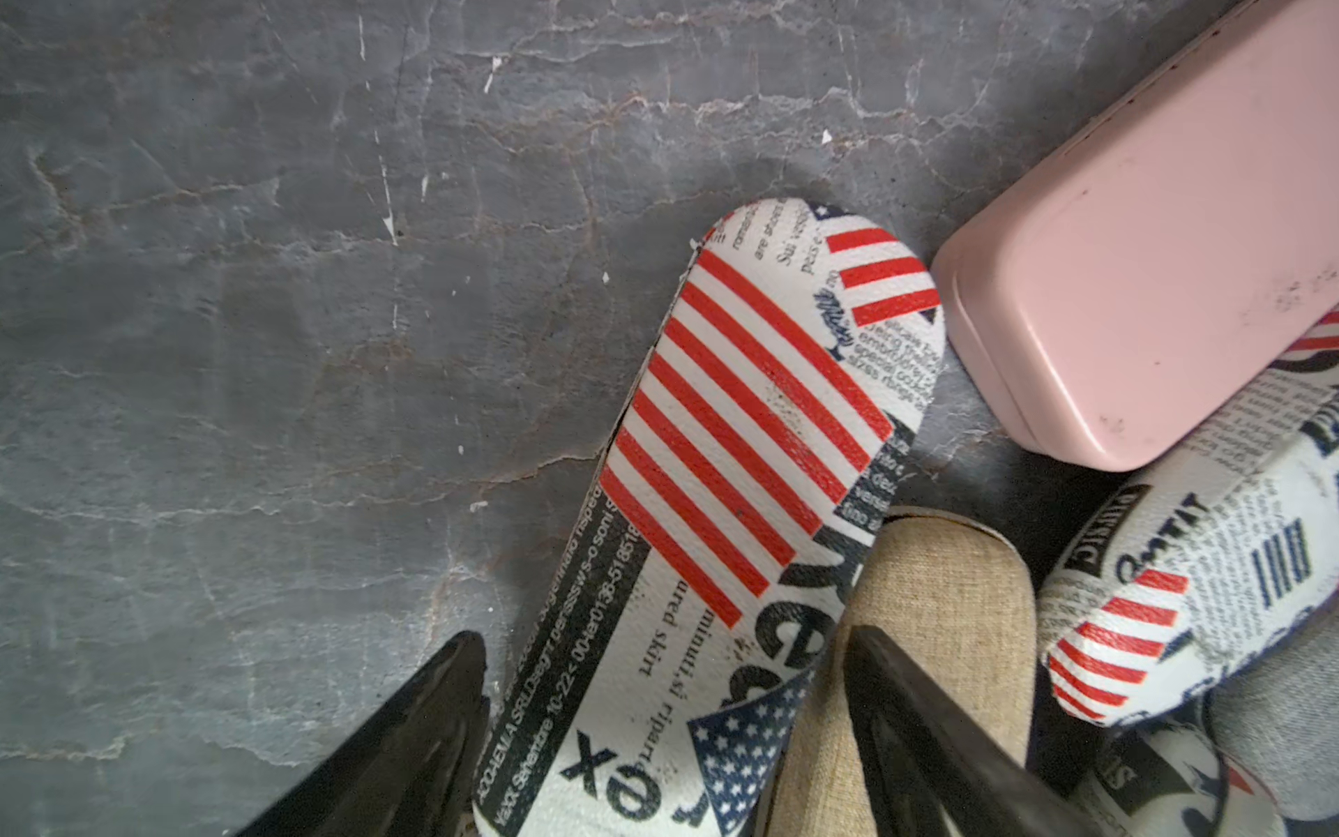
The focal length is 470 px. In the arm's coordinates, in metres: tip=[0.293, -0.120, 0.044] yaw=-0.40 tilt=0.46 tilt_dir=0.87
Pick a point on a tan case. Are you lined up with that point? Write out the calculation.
Tan case: pixel (941, 580)
Going straight down, the gripper lands at: (667, 662)
Error right in the image ≈ 0.065 m
Error up in the image ≈ 0.010 m
Image right, in the arm's axes = (cos(yaw), sin(yaw)) = (cos(-0.40), sin(-0.40)) = (0.921, -0.389)
Image up, in the arm's axes = (-sin(yaw), cos(yaw)) = (0.389, 0.921)
Move = error right · image right + error up · image up = 0.065 · (0.921, -0.389) + 0.010 · (0.389, 0.921) = (0.064, -0.016) m
New position = tip + move = (0.293, -0.120) + (0.064, -0.016) = (0.357, -0.136) m
Length of the move = √(0.064² + (-0.016)²) = 0.066 m
Lined up (within 0.02 m)? 0.066 ≥ 0.02, so no
